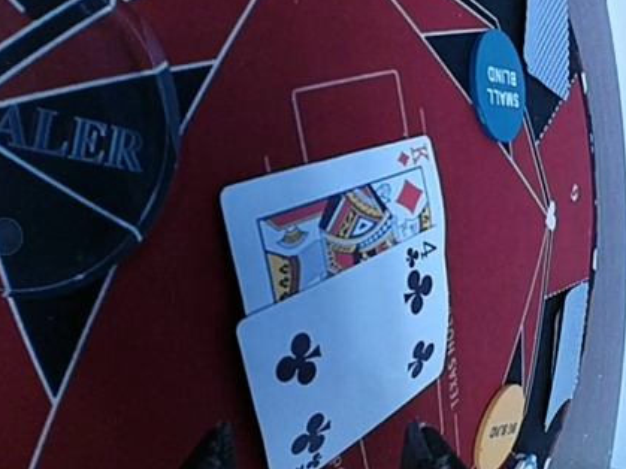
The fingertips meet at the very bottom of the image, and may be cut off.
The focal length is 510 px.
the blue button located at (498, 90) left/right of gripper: right
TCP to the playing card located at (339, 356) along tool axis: 0.046 meters
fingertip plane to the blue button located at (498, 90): 0.137 meters
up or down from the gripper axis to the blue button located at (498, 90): up
